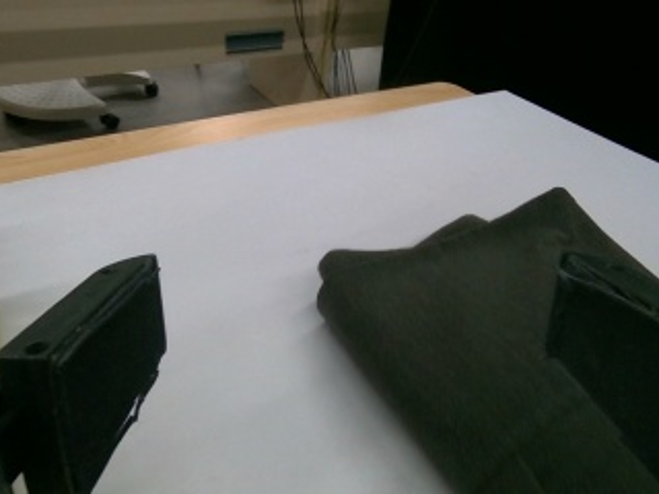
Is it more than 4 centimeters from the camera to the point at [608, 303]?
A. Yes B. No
A. Yes
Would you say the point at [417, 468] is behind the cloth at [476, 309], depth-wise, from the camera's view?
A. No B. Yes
A. No
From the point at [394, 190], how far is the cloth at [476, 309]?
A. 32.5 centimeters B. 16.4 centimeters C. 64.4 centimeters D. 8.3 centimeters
B. 16.4 centimeters
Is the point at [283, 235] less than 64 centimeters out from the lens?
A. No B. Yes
B. Yes
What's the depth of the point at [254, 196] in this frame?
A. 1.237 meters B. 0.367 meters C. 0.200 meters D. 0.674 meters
B. 0.367 meters
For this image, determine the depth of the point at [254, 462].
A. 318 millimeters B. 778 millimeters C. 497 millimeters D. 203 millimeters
D. 203 millimeters
